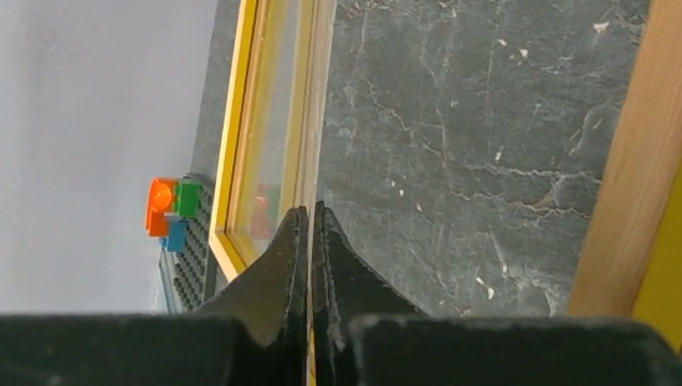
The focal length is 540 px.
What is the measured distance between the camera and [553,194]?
0.499ft

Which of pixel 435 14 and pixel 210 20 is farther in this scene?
pixel 210 20

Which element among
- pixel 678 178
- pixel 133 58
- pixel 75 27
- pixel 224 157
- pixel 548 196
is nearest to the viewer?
pixel 678 178

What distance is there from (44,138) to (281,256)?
60.8 centimetres

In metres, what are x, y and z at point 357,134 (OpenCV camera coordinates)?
(0.007, -0.028, 0.254)

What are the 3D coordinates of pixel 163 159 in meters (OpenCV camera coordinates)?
(-0.227, -0.043, 0.672)

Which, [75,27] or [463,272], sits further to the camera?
[75,27]

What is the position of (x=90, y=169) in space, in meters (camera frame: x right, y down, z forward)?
(-0.308, -0.029, 0.643)

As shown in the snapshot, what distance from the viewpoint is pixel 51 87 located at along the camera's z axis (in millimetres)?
583

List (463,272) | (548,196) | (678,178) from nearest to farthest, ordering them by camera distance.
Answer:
(678,178) → (548,196) → (463,272)

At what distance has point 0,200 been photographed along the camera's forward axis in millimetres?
620

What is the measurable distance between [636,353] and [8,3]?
2.127 ft

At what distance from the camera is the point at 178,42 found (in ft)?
2.005

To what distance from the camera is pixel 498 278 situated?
6.69 inches

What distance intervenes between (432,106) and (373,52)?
0.186 ft

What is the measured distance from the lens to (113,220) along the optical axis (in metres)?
0.688

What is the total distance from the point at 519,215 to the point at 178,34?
54.1 centimetres

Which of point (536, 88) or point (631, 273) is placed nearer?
point (631, 273)

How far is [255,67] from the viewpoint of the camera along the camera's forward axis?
38.2 cm

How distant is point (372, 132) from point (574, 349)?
21.1cm

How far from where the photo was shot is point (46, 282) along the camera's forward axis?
0.693 meters

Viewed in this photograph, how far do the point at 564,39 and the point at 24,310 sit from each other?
75.8cm

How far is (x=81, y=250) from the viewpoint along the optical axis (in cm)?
69.0
